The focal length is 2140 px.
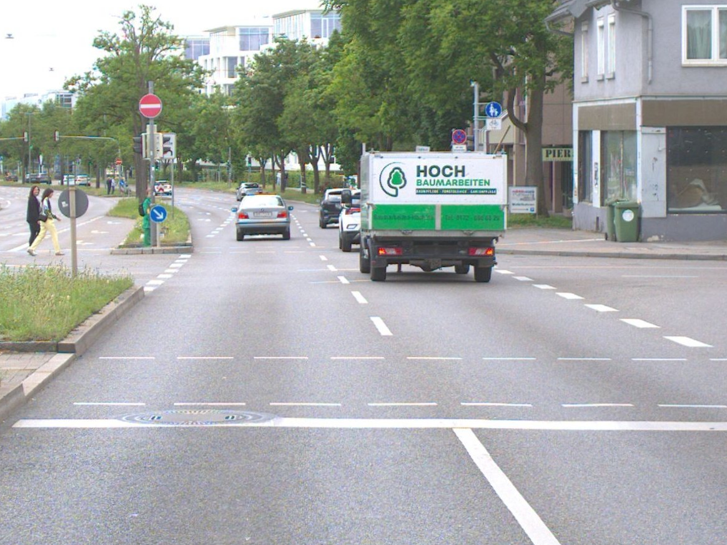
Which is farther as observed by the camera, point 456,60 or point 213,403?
point 456,60

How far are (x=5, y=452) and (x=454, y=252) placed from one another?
21976 millimetres

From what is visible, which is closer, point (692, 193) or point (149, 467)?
point (149, 467)

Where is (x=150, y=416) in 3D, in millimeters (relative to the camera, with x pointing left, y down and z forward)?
(1467, 987, 14710)

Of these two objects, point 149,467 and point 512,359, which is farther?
point 512,359

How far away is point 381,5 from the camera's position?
236ft

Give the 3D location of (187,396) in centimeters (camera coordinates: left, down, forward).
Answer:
(134, 93, 1619)

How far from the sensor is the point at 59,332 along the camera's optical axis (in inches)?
770

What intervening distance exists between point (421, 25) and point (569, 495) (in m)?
59.4

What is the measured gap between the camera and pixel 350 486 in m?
11.5

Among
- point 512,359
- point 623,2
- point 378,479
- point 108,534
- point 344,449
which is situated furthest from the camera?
point 623,2

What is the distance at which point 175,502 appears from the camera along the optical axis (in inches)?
425

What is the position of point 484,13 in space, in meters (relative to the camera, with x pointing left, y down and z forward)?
(-3.82, -8.17, 67.98)

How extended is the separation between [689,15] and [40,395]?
39822mm

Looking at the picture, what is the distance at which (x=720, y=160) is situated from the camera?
6440cm

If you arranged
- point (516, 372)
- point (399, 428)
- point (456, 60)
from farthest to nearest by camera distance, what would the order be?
point (456, 60) → point (516, 372) → point (399, 428)

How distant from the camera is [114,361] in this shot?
19.3 m

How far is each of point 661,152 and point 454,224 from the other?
20.5 meters

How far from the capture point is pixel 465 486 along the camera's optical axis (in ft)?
37.6

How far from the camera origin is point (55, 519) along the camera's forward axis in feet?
33.8

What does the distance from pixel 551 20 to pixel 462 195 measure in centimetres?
3909

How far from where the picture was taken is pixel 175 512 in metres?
10.4

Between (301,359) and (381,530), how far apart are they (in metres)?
9.62
